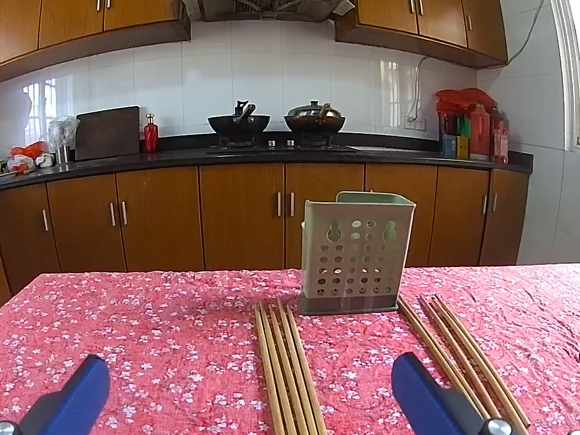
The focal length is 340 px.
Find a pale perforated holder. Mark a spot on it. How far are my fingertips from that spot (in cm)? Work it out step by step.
Where the fingertips would meet: at (252, 353), depth: about 13.1 cm
Pale perforated holder: at (356, 239), depth: about 38.9 cm
Forward = object depth - fingertip depth = 38.9 - 13.1 = 25.8 cm
Right of the fingertips: about 12.4 cm
Down from the fingertips: about -6.5 cm
Distance = sqrt(forward^2 + right^2 + down^2) = sqrt(25.8^2 + 12.4^2 + (-6.5)^2) = 29.4 cm
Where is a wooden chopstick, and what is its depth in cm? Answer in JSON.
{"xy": [301, 353], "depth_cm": 34.4}
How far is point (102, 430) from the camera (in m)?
0.244
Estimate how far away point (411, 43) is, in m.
1.601
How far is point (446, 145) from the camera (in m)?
1.864
